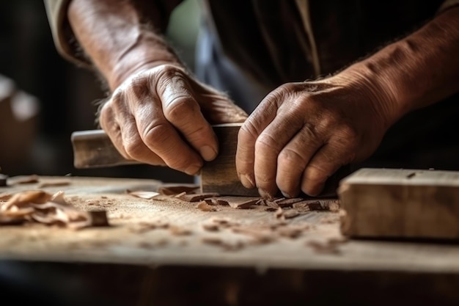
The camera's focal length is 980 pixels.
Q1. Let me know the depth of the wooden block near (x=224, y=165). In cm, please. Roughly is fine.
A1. ~79 centimeters

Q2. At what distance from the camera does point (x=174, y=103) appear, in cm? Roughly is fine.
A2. ~76 centimeters

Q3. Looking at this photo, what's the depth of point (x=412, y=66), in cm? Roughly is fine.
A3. ~81 centimeters

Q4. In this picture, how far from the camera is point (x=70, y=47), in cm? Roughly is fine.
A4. ~105 centimeters

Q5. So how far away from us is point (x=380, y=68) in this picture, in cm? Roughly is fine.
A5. ~80 centimeters

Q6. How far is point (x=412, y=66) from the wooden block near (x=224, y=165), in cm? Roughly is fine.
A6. ~18 centimeters

